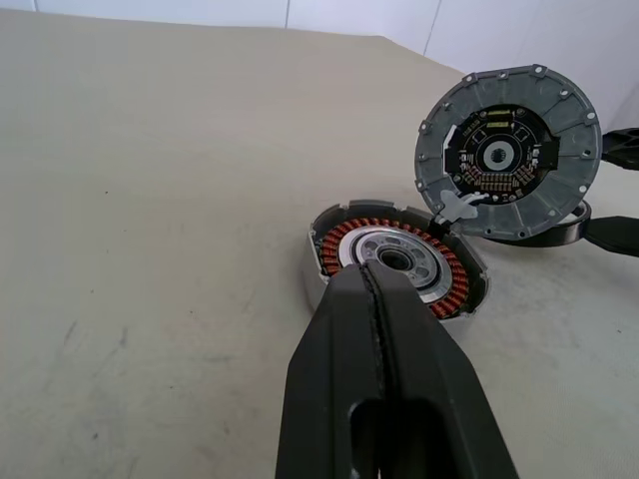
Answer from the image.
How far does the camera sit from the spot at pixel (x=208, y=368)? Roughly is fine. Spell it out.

Fifteen centimetres.

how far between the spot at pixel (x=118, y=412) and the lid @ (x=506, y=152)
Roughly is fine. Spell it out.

Nineteen centimetres.

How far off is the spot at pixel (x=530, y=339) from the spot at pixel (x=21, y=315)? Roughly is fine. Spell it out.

Twenty-two centimetres.

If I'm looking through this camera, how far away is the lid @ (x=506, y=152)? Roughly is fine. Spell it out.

Nineteen centimetres.

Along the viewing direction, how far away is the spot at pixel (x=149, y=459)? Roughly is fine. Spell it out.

Twelve centimetres.

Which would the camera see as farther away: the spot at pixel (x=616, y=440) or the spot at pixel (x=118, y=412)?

The spot at pixel (x=616, y=440).

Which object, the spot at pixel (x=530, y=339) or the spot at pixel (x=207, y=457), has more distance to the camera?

The spot at pixel (x=530, y=339).

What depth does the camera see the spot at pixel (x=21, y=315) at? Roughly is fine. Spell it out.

Fifteen centimetres.

